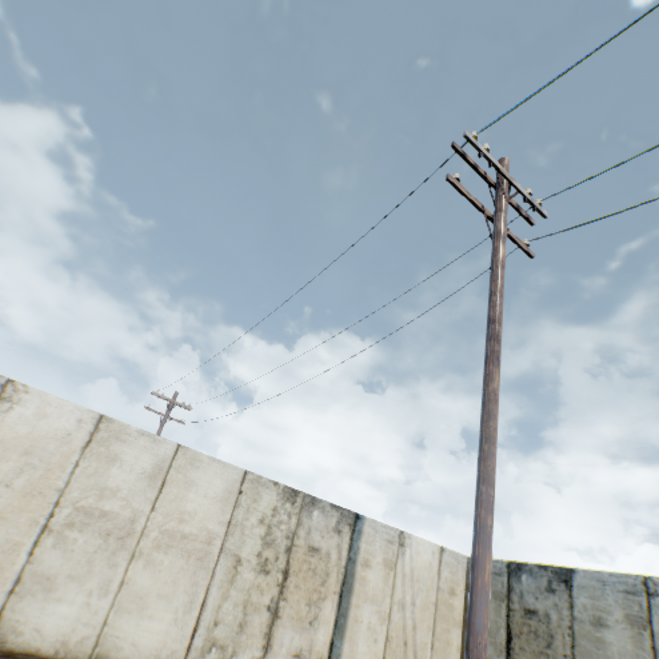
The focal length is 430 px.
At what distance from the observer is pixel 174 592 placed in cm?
587

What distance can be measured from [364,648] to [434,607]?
6.24ft

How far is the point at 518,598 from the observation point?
807 cm

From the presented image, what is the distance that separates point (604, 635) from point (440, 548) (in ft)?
10.2

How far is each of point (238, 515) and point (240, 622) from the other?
1.54 metres

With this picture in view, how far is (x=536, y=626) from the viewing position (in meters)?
7.57

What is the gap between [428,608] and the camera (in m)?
8.30

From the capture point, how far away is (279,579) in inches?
268

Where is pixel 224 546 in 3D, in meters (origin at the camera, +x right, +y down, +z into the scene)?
(-1.65, 3.45, 6.49)

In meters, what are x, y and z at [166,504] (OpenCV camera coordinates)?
(-2.45, 2.66, 6.21)

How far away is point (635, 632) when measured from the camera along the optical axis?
646 cm

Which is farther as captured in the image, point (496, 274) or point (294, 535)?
point (294, 535)

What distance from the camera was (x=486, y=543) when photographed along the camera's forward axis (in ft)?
15.0

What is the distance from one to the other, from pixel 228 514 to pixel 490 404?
4382mm

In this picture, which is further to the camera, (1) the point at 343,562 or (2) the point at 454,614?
(2) the point at 454,614

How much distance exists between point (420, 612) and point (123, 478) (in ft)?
20.7

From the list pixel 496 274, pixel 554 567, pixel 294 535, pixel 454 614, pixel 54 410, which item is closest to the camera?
pixel 54 410

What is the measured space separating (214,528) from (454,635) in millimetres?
5777

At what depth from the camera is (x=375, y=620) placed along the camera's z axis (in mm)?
7537

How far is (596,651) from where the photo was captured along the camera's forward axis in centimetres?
671

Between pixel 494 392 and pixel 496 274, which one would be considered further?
pixel 496 274

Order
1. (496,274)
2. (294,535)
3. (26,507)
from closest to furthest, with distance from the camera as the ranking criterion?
(26,507) → (496,274) → (294,535)

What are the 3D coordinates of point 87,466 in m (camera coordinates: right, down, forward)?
(-3.38, 1.94, 5.81)
